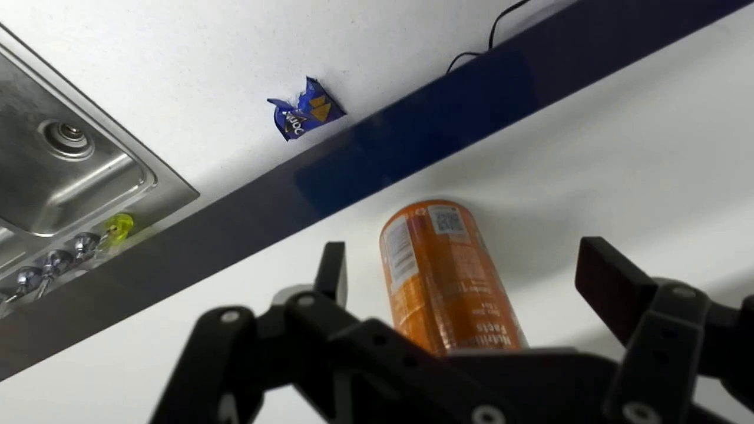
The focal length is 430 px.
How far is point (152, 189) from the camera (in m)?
0.966
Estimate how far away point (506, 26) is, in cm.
82.6
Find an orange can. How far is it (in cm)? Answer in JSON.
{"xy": [451, 308], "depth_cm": 17.8}
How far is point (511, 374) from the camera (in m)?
0.090
